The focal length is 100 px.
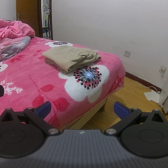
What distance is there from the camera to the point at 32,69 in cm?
44.3

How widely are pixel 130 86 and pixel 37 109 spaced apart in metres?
1.248

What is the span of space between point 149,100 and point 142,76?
1.149 ft

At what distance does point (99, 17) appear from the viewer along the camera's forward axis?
3.713 feet

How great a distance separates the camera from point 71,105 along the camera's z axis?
319mm

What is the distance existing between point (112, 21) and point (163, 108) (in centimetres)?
123.5

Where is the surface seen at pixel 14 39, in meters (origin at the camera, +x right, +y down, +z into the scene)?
(-0.637, -0.394, 0.659)

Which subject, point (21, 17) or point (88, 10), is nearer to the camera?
point (88, 10)

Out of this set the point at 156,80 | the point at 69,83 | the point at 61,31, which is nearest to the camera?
the point at 69,83

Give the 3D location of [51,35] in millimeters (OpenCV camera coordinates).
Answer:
(-745, -1128, 2002)

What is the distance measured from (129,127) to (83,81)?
33.0 cm

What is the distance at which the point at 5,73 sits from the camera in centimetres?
41.4

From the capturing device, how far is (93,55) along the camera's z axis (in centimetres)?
46.2

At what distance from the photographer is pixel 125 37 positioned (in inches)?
41.69

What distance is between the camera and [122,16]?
933 millimetres

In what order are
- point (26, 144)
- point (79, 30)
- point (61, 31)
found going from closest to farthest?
point (26, 144) < point (79, 30) < point (61, 31)

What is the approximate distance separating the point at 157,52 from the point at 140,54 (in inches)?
8.75

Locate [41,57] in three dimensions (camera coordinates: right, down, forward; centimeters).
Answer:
(-26.2, -15.9, 55.1)

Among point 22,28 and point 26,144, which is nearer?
point 26,144

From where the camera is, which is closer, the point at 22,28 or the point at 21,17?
the point at 22,28

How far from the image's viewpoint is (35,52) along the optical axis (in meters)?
0.630

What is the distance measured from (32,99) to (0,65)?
0.478 m

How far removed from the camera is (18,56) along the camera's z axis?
58.9cm
